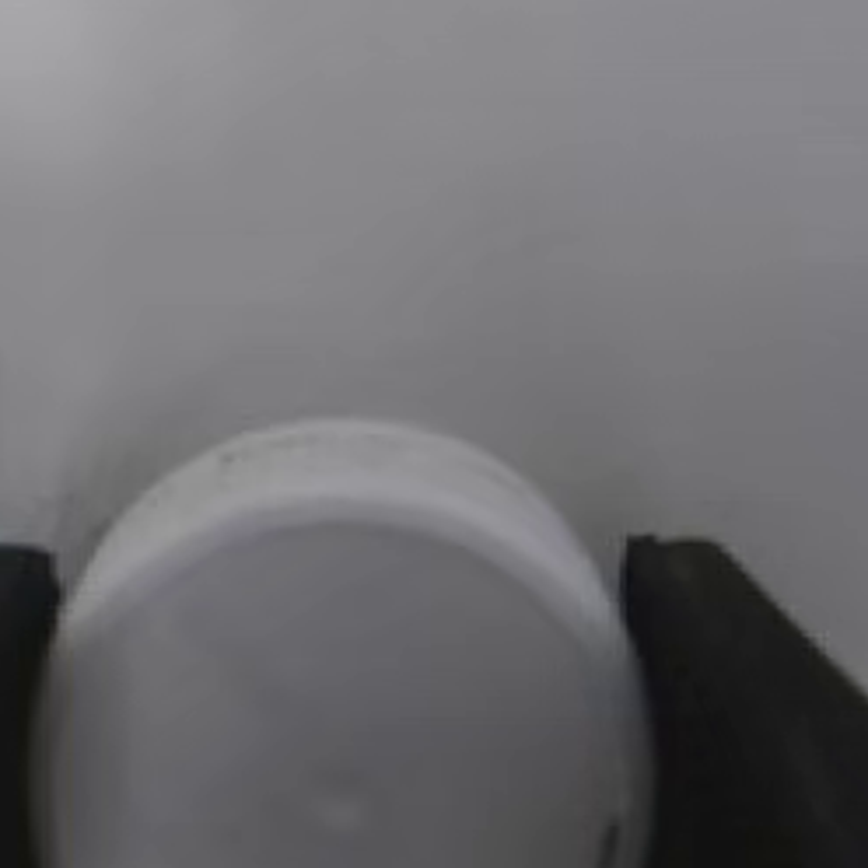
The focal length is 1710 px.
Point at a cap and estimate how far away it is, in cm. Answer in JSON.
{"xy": [337, 754], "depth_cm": 10.2}
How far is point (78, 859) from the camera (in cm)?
10.4
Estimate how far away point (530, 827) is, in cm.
10.2
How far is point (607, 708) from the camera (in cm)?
10.2
